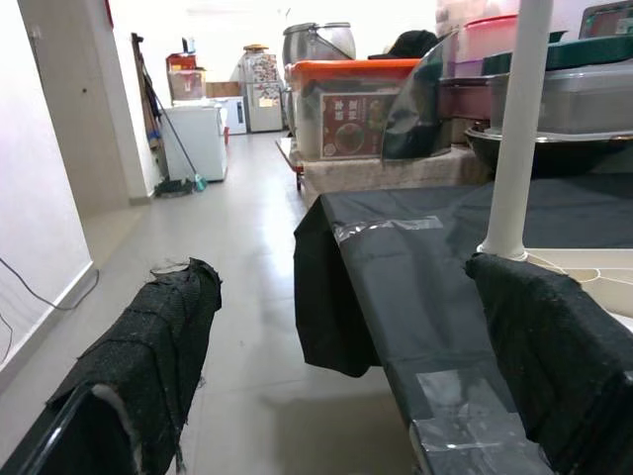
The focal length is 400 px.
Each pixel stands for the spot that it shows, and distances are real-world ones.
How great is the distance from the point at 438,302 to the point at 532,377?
0.36m

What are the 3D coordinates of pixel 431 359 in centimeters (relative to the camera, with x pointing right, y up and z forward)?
(9.3, -10.4, 34.0)

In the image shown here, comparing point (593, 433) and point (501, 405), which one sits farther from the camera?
point (501, 405)

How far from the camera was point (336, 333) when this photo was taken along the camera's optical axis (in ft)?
3.04

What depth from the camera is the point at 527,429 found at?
8.0 cm

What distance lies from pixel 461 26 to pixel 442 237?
115.4 centimetres

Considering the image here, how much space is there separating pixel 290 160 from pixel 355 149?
0.20m

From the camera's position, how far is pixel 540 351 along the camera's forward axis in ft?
0.24

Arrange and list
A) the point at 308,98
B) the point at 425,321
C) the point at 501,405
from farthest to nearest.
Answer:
1. the point at 308,98
2. the point at 425,321
3. the point at 501,405

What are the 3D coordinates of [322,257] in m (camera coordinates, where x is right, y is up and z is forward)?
(0.002, -0.045, 0.852)

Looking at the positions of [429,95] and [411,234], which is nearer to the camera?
[411,234]

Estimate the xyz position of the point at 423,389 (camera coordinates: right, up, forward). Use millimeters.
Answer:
(78, -117, 308)

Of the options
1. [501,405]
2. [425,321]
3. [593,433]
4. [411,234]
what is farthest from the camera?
[411,234]

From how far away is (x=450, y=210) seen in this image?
695 millimetres

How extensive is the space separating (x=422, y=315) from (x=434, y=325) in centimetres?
1.9

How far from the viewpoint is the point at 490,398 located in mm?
296

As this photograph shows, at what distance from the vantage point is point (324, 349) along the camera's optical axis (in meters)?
0.97

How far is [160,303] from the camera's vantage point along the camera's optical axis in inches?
3.03

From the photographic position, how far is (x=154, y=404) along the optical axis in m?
0.07

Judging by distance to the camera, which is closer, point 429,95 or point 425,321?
point 425,321

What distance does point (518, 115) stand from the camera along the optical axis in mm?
400

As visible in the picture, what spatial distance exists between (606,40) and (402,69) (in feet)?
1.53

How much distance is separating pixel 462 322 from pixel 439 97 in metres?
0.98
